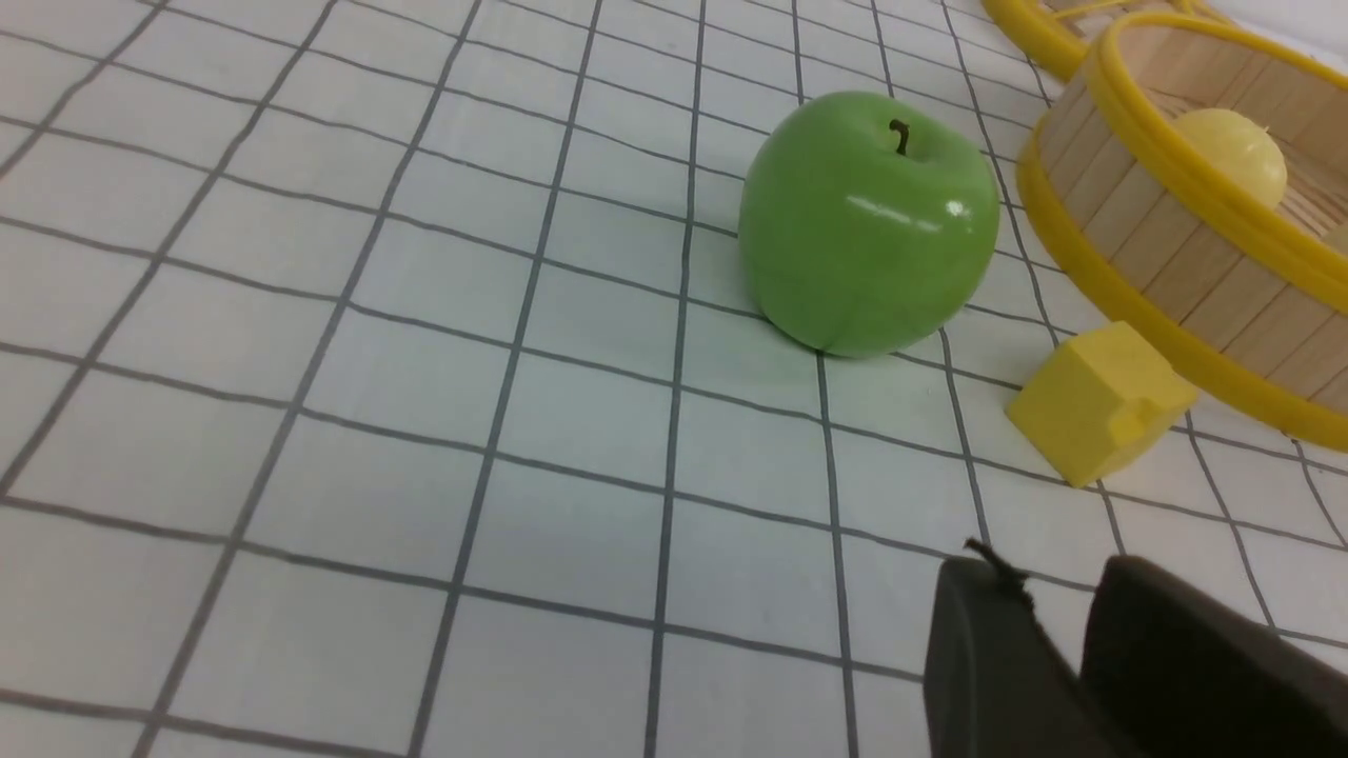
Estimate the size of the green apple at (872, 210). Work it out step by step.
Real span ~ 7.8 cm
Opposite edges: (803, 344), (923, 113)
Span in pixels = sqrt((923 - 803)**2 + (344 - 113)**2) = 260 px
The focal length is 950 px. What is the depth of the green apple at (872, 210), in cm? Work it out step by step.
Depth = focal length * real span / span in pixels = 950 * 7.8 / 260 = 28.5 cm
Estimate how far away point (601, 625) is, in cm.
21.8
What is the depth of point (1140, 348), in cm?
30.3
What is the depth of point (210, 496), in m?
0.21
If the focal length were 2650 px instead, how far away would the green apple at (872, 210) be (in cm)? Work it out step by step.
Depth = focal length * real span / span in pixels = 2650 * 7.8 / 260 = 79.5 cm
